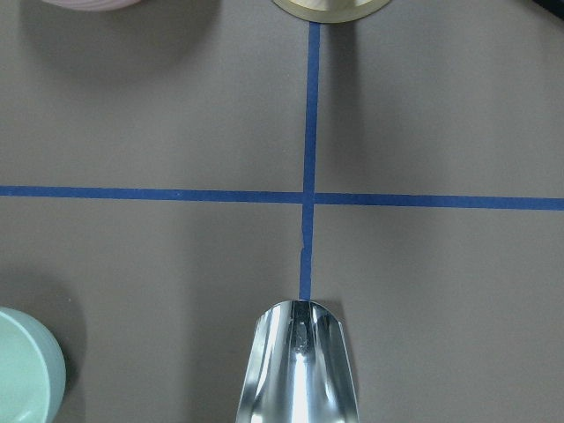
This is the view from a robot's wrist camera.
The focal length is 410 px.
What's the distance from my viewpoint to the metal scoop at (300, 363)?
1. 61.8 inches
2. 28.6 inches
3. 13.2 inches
3
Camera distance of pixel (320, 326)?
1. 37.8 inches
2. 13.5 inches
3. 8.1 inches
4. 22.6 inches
2
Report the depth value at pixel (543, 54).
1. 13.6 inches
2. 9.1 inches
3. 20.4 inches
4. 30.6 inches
1
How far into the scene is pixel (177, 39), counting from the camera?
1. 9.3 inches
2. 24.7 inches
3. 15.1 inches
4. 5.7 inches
3
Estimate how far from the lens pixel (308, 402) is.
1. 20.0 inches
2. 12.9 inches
2
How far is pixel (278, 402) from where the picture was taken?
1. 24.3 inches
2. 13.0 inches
2
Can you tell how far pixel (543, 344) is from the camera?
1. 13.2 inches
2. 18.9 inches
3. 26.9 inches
1
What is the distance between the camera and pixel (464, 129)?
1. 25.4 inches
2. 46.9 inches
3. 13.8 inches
3
